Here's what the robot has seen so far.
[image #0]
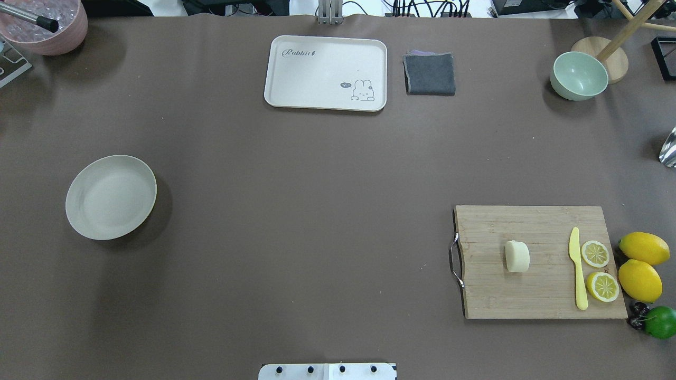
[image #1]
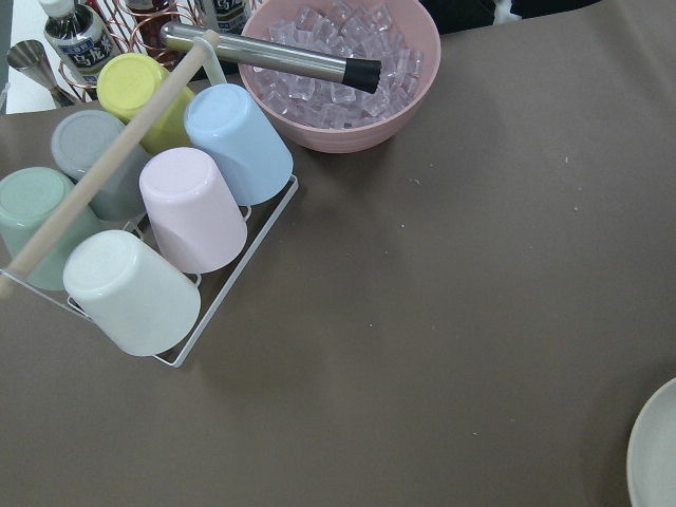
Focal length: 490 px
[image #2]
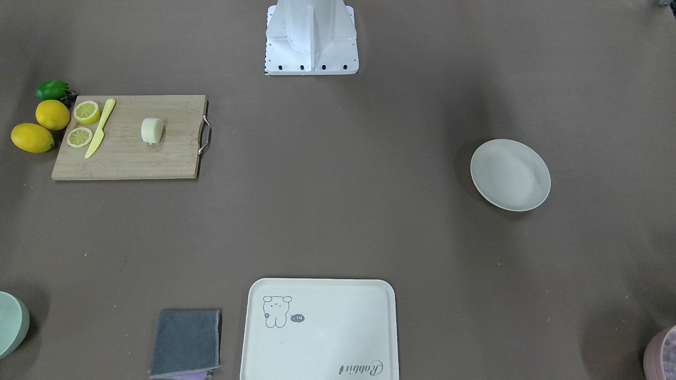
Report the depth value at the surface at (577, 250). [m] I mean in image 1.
approximately 0.497 m
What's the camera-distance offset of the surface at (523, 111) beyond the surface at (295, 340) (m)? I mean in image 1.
approximately 0.084 m
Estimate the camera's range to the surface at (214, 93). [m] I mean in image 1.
approximately 0.385 m
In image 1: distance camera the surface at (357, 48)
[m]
approximately 0.534 m
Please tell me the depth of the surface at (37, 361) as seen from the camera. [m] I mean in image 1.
approximately 0.476 m
